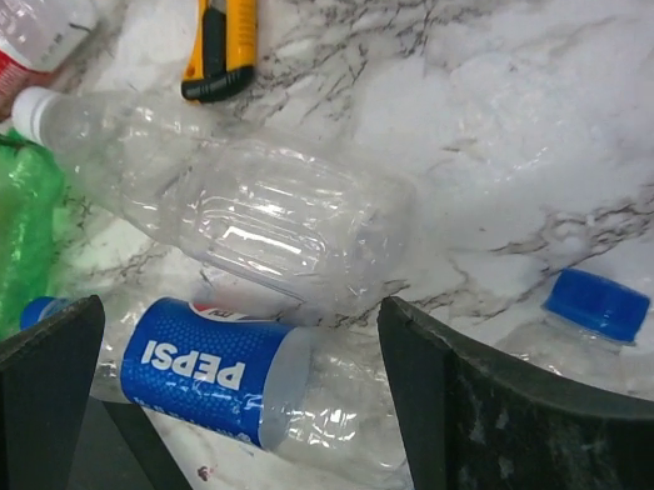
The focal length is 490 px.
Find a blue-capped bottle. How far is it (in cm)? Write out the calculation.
Pixel: (296, 391)
Edges: (239, 439), (277, 322)
Size in the image = √((277 − 239)² + (439 − 322)²) = 123 px
True size ≈ 5.4 cm
Distance from the camera = focal length × true size ÷ size in the image = 490 × 5.4 ÷ 123 = 21.5 cm
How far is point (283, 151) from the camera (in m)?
0.250
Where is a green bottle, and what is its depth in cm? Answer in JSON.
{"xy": [5, 178], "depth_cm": 26.1}
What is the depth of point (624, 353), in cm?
20.1
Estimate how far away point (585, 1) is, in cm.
19.2
